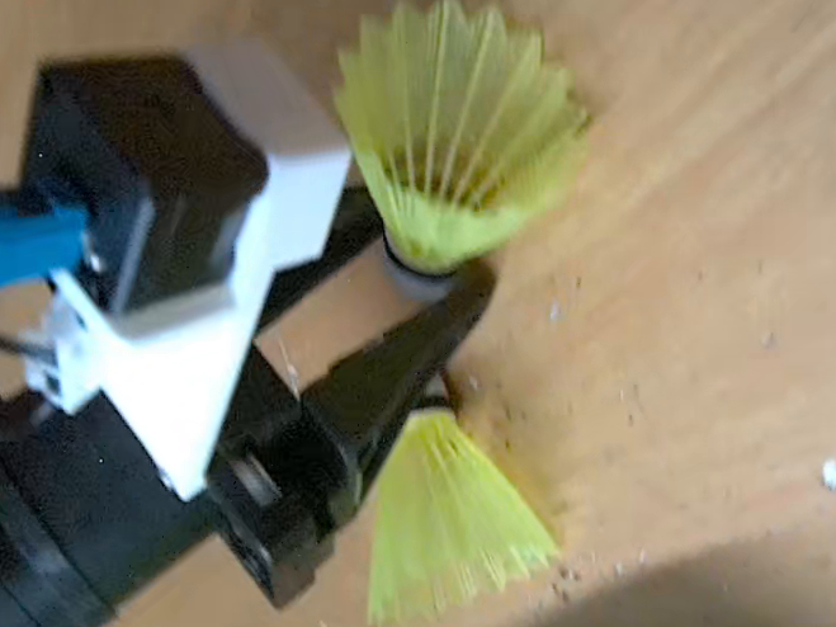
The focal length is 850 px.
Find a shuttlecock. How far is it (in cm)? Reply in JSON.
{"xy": [458, 111], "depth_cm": 24.2}
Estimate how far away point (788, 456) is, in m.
0.21
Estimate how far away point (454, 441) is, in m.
0.28
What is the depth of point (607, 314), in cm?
23.9
